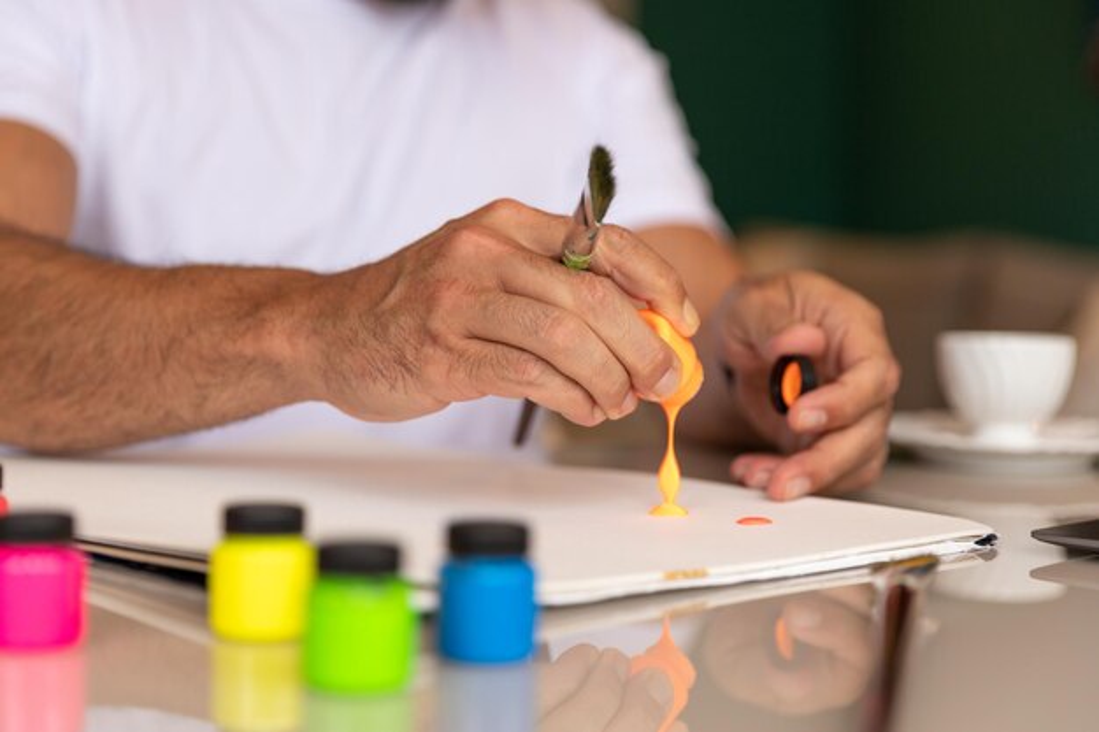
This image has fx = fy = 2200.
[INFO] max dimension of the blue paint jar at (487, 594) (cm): 4.6
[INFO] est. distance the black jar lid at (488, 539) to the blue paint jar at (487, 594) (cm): 1.9
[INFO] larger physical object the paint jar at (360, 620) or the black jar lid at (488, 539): paint jar
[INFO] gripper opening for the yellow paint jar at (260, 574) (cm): 3.5
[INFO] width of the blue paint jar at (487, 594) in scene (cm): 3.1
